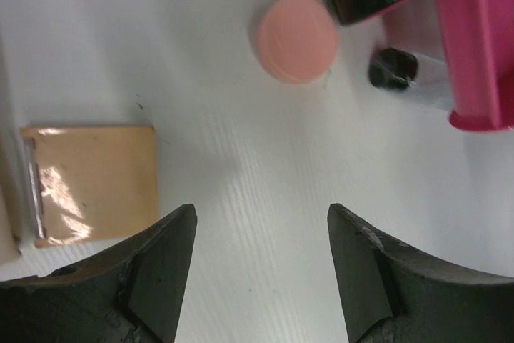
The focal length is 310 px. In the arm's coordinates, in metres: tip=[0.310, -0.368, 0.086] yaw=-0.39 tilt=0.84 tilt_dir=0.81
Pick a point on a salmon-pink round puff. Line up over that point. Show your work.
Salmon-pink round puff: at (297, 30)
Spot straight below the gripper: (224, 189)
Gap right in the picture ≈ 0.045 m
Gap up in the picture ≈ 0.105 m
Picture right, in the arm's axes = (cos(yaw), sin(yaw)) = (cos(-0.39), sin(-0.39)) = (0.925, -0.380)
Picture up, in the arm's axes = (-sin(yaw), cos(yaw)) = (0.380, 0.925)
Move = gap right · picture right + gap up · picture up = 0.045 · (0.925, -0.380) + 0.105 · (0.380, 0.925) = (0.082, 0.080) m
New position = tip + move = (0.310, -0.368) + (0.082, 0.080) = (0.392, -0.288) m
Length of the move = √(0.082² + 0.080²) = 0.115 m
Lined up before the move (within 0.02 m)? 0.115 ≥ 0.02, so no
